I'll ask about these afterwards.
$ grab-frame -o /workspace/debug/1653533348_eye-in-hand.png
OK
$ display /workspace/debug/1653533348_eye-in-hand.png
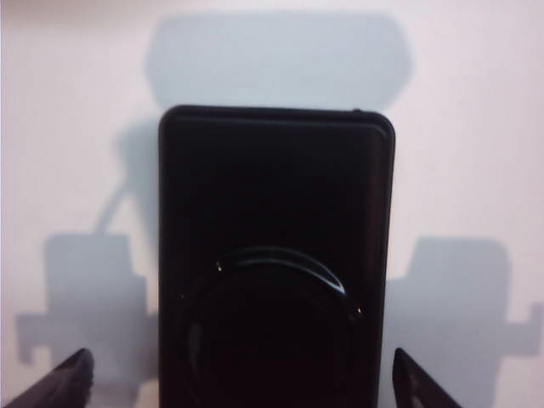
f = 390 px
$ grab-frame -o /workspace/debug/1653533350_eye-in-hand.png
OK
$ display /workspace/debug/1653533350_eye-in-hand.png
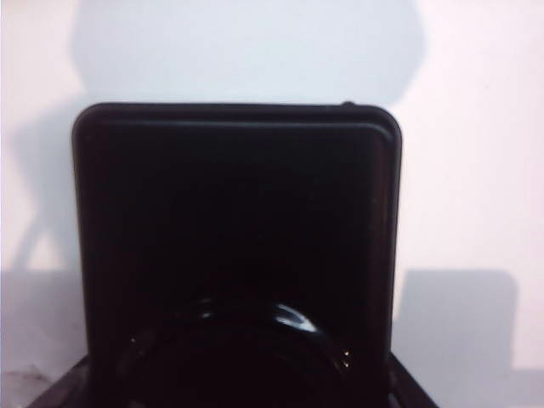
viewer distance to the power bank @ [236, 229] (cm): 8.2
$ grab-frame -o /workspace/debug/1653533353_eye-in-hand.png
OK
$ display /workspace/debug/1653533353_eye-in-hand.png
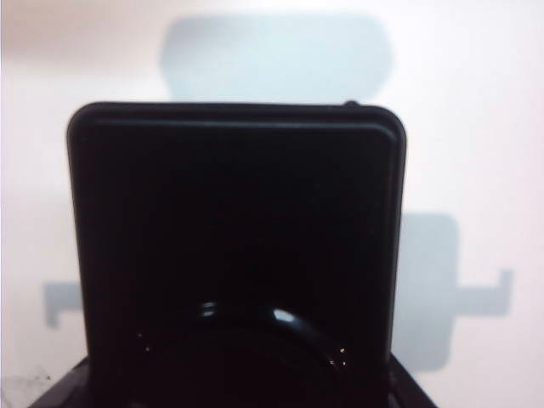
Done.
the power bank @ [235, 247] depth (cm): 8.0
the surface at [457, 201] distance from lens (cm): 15.1
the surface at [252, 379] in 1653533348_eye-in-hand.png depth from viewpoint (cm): 11.9
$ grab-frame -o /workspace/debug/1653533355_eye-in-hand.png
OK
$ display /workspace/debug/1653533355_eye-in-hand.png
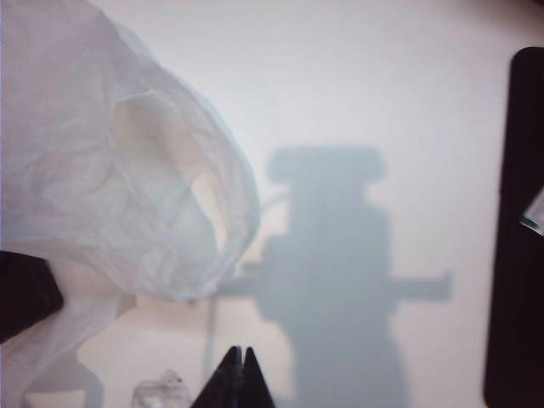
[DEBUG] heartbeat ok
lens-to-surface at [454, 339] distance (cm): 29.1
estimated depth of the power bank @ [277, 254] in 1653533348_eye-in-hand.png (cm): 11.5
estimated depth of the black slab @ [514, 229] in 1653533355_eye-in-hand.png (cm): 29.4
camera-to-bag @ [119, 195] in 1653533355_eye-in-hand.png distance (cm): 31.3
